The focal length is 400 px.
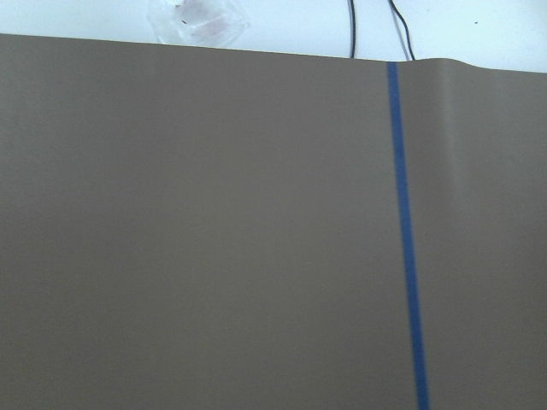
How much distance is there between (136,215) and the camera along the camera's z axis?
34.7cm

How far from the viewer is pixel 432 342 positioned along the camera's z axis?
33.8 centimetres

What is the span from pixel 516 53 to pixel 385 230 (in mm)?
374

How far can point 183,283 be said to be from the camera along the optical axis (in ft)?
1.105

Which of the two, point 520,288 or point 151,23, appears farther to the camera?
point 151,23

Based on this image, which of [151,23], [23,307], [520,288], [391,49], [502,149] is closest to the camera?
[23,307]

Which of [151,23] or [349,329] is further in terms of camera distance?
[151,23]

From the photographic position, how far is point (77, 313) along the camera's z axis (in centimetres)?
32.8

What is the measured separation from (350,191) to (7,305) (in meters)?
0.309

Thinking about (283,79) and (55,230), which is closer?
(55,230)

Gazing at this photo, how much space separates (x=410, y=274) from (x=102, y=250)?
0.269m

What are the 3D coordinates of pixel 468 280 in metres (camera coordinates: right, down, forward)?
(0.173, 0.065, 0.350)

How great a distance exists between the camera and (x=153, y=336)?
1.073ft

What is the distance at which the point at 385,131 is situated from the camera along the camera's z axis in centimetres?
37.8

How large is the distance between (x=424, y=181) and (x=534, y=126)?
0.129 metres

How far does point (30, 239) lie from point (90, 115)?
0.122 metres

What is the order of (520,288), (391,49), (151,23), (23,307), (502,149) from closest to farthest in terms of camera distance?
(23,307) → (520,288) → (502,149) → (151,23) → (391,49)

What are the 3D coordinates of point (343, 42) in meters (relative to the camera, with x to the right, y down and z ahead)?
(0.091, -0.214, 0.515)

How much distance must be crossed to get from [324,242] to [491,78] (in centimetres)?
24.6

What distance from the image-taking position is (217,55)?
38.6 cm

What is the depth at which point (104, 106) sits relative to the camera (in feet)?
1.212

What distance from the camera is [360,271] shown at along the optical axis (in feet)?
1.133

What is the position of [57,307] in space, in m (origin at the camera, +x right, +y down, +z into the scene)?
(-0.179, 0.083, 0.329)
